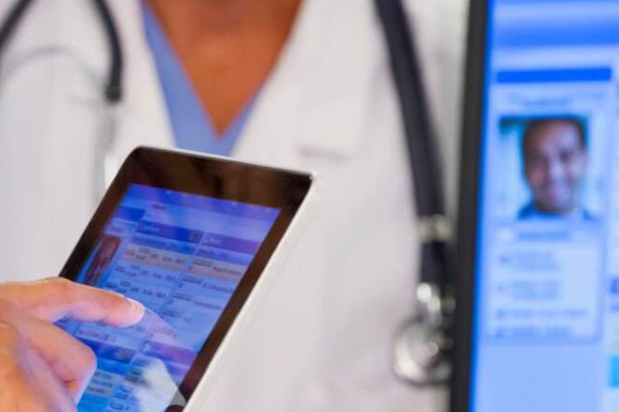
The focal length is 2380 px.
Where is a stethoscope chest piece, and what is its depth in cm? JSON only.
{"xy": [425, 341], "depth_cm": 152.3}
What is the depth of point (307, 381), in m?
1.545
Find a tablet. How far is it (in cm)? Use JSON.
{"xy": [181, 333], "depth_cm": 100.8}
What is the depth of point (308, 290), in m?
1.545
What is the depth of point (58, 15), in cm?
158.7
